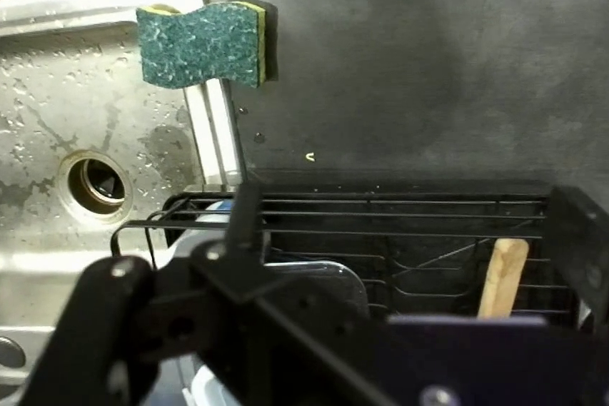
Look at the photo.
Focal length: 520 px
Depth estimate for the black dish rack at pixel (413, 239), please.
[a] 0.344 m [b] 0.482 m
[b]
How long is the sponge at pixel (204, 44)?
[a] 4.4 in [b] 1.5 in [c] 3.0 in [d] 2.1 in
[a]
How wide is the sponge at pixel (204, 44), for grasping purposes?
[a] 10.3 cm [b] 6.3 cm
[b]
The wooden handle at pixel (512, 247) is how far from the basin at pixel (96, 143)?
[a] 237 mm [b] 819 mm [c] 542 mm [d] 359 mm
[c]
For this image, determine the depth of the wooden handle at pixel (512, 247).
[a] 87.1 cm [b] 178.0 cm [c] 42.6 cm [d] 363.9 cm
[c]
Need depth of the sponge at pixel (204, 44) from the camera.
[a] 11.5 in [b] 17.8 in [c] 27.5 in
[b]
